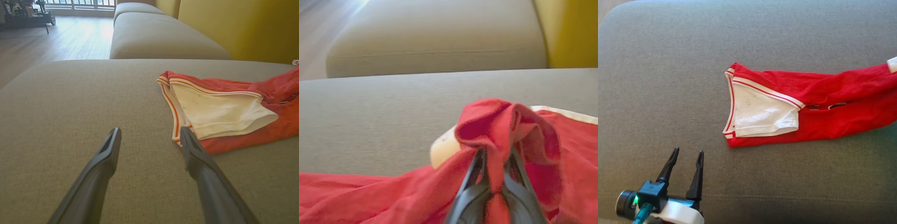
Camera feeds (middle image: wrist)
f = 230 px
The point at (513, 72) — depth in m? 0.403 meters.
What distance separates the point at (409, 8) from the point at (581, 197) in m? 0.687 meters.
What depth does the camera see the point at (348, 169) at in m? 0.291 meters.
